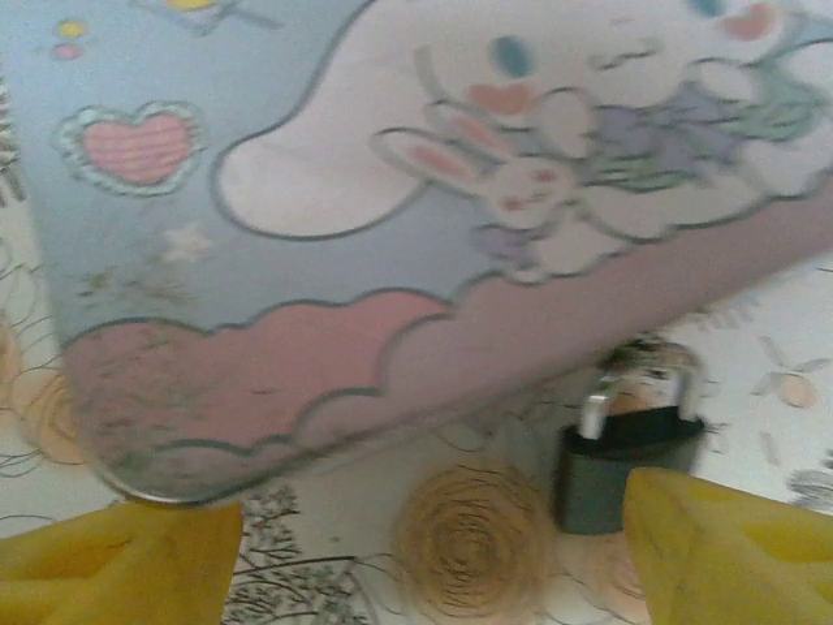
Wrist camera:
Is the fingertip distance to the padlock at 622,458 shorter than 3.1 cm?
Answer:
Nope.
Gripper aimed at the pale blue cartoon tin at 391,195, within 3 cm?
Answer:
Nope.
